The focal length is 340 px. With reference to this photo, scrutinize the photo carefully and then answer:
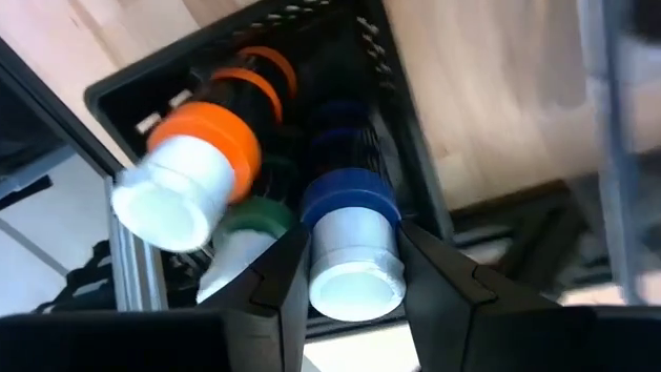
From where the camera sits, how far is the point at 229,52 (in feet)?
0.50

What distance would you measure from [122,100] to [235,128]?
6.0 cm

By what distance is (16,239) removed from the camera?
4.543ft

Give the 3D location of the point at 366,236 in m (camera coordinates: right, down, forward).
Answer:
(0.010, 0.014, 0.095)

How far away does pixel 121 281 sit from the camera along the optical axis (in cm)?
20.3

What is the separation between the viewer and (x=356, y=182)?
107 millimetres

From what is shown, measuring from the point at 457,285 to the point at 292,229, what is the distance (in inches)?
1.90

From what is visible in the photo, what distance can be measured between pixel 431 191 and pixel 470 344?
79mm

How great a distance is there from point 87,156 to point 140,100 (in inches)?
4.09

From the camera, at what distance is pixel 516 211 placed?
0.610 feet

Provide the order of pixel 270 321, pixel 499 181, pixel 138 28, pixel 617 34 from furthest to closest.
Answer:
pixel 499 181 → pixel 138 28 → pixel 617 34 → pixel 270 321

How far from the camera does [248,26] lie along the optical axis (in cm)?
11.2

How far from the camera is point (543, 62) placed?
15.2 cm

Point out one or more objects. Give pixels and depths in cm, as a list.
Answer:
- blue-capped bottle [351,240]: 9.3 cm

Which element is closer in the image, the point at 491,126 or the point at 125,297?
the point at 491,126

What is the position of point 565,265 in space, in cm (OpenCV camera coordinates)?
(10.5, 3.6, 15.4)

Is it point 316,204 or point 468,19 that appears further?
point 468,19

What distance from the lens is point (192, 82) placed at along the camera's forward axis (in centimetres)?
16.5
